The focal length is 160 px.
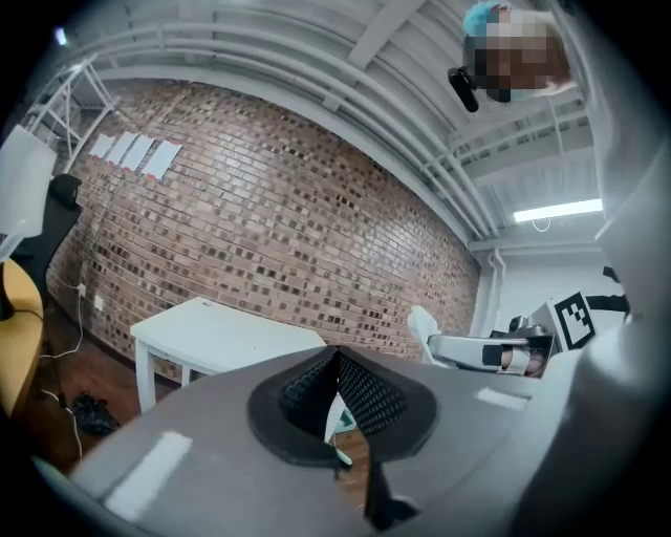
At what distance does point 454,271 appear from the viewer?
1947 mm

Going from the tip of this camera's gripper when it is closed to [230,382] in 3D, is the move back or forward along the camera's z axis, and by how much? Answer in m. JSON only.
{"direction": "back", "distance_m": 0.054}

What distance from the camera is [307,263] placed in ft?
3.510

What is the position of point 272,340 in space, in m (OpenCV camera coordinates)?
(-0.291, 0.341, 0.669)

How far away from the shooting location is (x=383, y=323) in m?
1.342

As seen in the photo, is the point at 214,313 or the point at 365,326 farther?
the point at 365,326

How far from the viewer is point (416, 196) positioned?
1.615 m

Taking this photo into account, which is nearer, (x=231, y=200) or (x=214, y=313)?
(x=214, y=313)

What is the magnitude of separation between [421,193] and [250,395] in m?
2.157

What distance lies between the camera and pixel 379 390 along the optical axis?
0.065 meters

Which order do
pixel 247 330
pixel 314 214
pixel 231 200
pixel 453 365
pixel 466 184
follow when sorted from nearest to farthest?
pixel 453 365, pixel 247 330, pixel 231 200, pixel 314 214, pixel 466 184

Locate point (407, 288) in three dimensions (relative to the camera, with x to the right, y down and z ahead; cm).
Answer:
(72.2, 21.7, 148.2)

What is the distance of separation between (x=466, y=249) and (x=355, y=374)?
3033mm

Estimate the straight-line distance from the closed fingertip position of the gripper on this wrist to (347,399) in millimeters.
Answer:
42

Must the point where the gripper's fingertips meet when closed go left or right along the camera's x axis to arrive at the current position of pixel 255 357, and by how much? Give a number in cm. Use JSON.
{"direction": "left", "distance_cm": 28.5}

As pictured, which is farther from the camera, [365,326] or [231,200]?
[365,326]

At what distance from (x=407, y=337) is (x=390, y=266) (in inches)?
30.70

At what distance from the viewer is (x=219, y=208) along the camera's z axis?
2.728 ft

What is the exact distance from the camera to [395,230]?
1.433 m

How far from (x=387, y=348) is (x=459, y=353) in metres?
1.477

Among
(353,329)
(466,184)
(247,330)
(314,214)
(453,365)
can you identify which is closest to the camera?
(453,365)

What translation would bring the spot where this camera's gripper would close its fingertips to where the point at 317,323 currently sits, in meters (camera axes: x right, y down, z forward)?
(-0.133, 0.350, 0.978)

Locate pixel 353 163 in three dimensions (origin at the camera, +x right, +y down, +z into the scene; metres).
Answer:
(0.171, -0.931, 1.258)

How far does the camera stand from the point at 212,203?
2.655ft

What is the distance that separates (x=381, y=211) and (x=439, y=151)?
2.847 feet

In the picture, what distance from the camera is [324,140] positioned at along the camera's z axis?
1.144 m

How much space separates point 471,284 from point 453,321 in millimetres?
869
